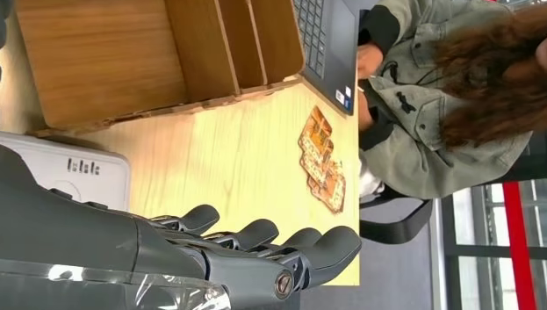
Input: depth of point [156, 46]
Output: approx. 291 millimetres
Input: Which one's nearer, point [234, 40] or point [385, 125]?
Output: point [234, 40]
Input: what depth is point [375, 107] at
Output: approx. 896 millimetres
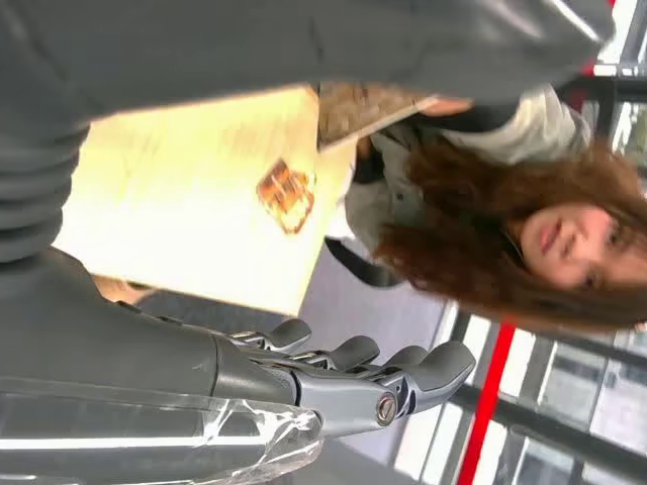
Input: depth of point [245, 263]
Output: approx. 506 millimetres
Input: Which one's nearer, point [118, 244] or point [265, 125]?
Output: point [118, 244]
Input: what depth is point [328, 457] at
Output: approx. 1108 millimetres
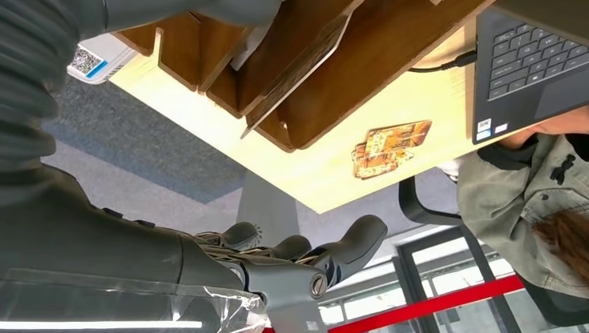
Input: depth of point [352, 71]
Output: approx. 163 millimetres
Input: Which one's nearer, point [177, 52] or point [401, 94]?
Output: point [177, 52]
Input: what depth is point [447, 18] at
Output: approx. 130 millimetres
